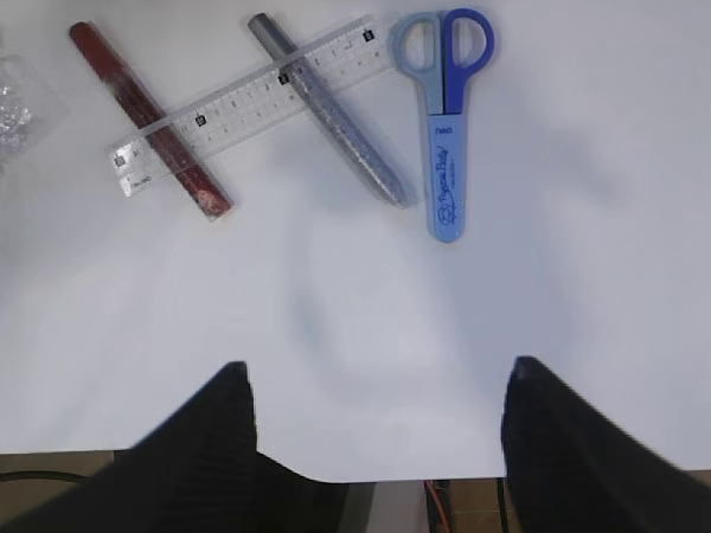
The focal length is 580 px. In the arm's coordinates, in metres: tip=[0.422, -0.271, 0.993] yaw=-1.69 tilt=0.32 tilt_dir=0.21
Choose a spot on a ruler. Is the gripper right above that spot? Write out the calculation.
Ruler: at (249, 104)
Spot straight below the gripper: (407, 253)
Error right in the image ≈ -0.085 m
Error up in the image ≈ 0.080 m
Image right, in the arm's axes = (cos(yaw), sin(yaw)) = (cos(-1.69), sin(-1.69)) = (-0.119, -0.993)
Image up, in the arm's axes = (-sin(yaw), cos(yaw)) = (0.993, -0.119)
Move = error right * image right + error up * image up = -0.085 * (-0.119, -0.993) + 0.080 * (0.993, -0.119) = (0.090, 0.075) m
New position = tip + move = (0.422, -0.271) + (0.090, 0.075) = (0.512, -0.196) m
Length of the move = sqrt(0.090^2 + 0.075^2) = 0.117 m
Lined up (within 0.02 m)? 0.117 >= 0.02, so no
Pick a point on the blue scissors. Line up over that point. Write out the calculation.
Blue scissors: at (444, 122)
Spot straight below the gripper: (407, 253)
Error right in the image ≈ 0.020 m
Error up in the image ≈ 0.071 m
Image right, in the arm's axes = (cos(yaw), sin(yaw)) = (cos(-1.69), sin(-1.69)) = (-0.119, -0.993)
Image up, in the arm's axes = (-sin(yaw), cos(yaw)) = (0.993, -0.119)
Move = error right * image right + error up * image up = 0.020 * (-0.119, -0.993) + 0.071 * (0.993, -0.119) = (0.068, -0.028) m
New position = tip + move = (0.422, -0.271) + (0.068, -0.028) = (0.490, -0.299) m
Length of the move = sqrt(0.068^2 + (-0.028)^2) = 0.074 m
Lined up already (within 0.02 m)? 0.074 >= 0.02, so no
